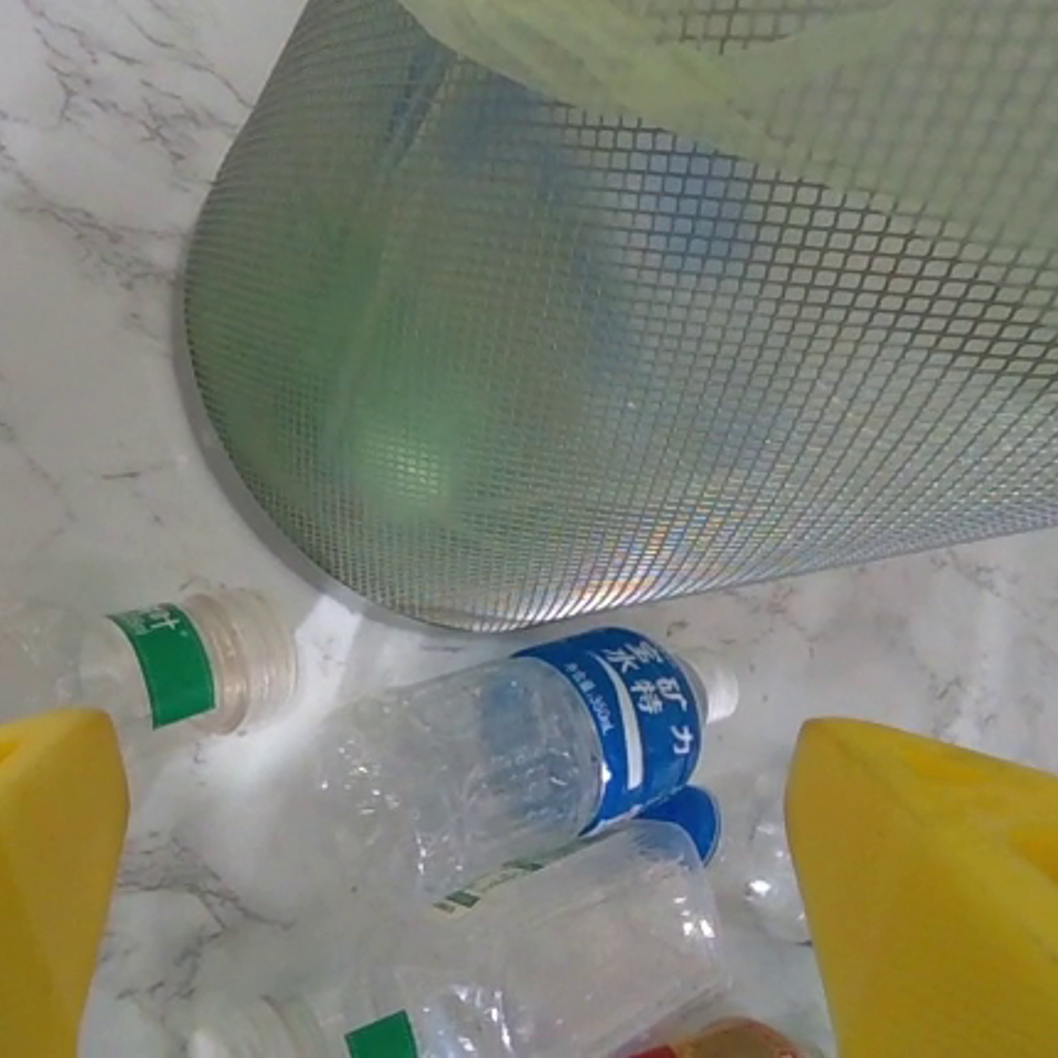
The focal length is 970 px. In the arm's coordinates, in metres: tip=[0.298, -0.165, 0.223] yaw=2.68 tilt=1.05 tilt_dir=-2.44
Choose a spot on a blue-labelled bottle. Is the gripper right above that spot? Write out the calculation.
Blue-labelled bottle: at (453, 776)
Spot straight below the gripper: (10, 823)
Error right in the picture ≈ 0.115 m
Error up in the picture ≈ 0.017 m
Picture right, in the arm's axes = (cos(yaw), sin(yaw)) = (cos(2.68), sin(2.68)) = (-0.895, 0.445)
Picture up, in the arm's axes = (-sin(yaw), cos(yaw)) = (-0.445, -0.895)
Move = error right × picture right + error up × picture up = 0.115 × (-0.895, 0.445) + 0.017 × (-0.445, -0.895) = (-0.110, 0.036) m
Target = tip + move = (0.298, -0.165) + (-0.110, 0.036) = (0.188, -0.129) m
Length of the move = √((-0.110)² + 0.036²) = 0.116 m
Lined up (within 0.02 m)? 0.116 ≥ 0.02, so no
